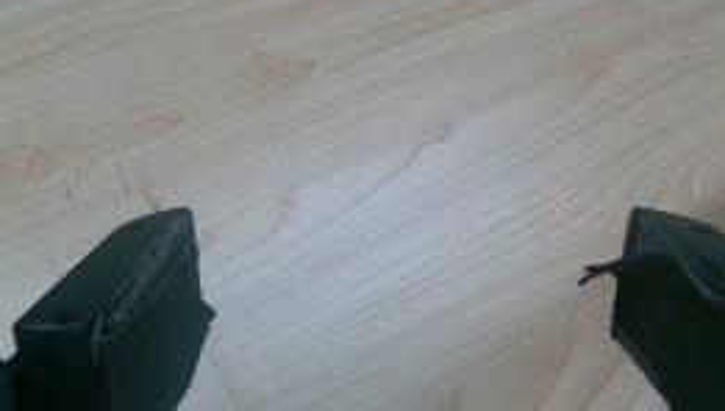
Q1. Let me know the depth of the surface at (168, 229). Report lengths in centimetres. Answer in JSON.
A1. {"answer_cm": 9.5}

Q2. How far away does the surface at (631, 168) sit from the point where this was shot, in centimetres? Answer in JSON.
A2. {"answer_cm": 27.3}

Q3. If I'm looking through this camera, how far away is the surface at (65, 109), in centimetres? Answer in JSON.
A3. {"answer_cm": 25.3}

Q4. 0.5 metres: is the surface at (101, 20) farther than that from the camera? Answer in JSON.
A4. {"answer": false}

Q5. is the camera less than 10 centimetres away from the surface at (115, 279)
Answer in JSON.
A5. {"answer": true}

